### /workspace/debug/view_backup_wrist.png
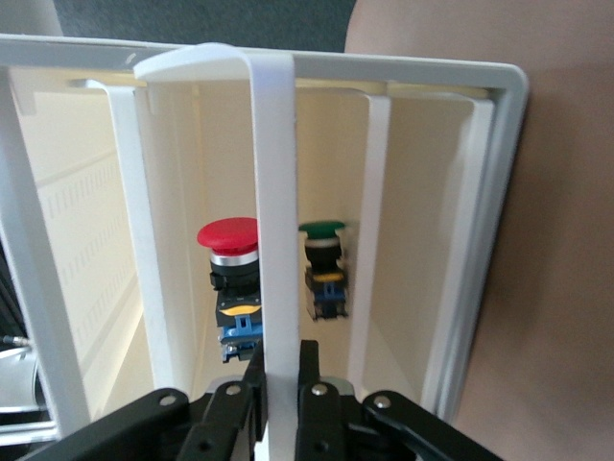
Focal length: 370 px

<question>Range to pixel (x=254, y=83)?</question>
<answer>10 centimeters</answer>
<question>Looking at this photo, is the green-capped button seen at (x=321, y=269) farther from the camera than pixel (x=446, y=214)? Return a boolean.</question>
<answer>true</answer>
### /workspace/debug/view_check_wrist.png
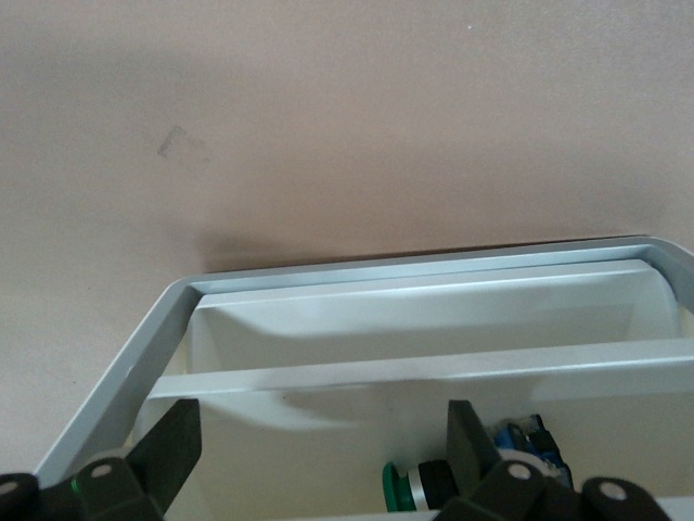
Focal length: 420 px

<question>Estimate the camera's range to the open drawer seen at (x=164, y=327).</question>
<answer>21 centimeters</answer>
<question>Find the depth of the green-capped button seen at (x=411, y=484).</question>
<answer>19 centimeters</answer>
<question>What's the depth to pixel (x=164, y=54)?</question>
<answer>20 centimeters</answer>
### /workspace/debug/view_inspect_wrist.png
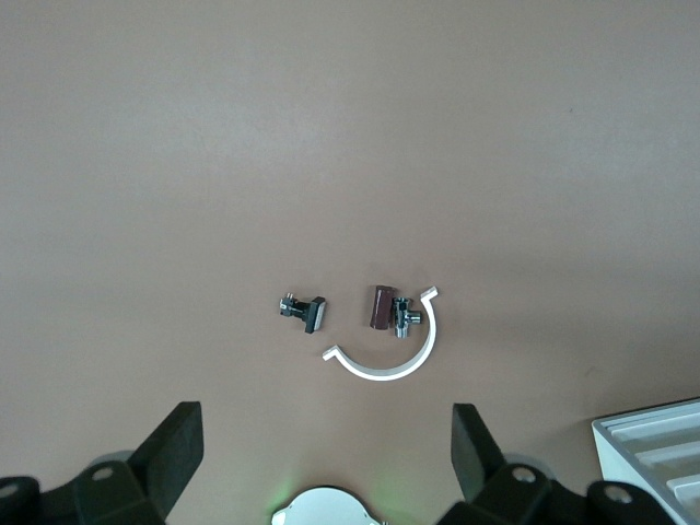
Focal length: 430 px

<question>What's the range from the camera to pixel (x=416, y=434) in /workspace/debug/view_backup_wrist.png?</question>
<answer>10 centimeters</answer>
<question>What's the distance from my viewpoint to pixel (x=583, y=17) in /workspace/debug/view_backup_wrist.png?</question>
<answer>19 centimeters</answer>
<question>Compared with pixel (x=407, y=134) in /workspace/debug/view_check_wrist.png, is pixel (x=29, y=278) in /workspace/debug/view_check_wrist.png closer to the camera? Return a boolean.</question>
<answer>false</answer>
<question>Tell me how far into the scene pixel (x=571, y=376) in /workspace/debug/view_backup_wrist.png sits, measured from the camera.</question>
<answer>19 centimeters</answer>
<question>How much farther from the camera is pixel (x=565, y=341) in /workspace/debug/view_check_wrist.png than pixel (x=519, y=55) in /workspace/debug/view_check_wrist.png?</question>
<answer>5 centimeters</answer>
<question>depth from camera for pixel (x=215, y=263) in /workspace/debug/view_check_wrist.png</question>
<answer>25 centimeters</answer>
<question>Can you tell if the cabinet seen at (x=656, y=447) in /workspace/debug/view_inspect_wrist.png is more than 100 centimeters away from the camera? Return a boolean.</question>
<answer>false</answer>
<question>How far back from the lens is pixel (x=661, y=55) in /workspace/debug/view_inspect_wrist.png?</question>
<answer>55 centimeters</answer>
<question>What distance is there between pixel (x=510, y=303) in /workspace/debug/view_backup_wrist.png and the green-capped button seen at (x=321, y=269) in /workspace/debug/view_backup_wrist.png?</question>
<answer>14 centimeters</answer>
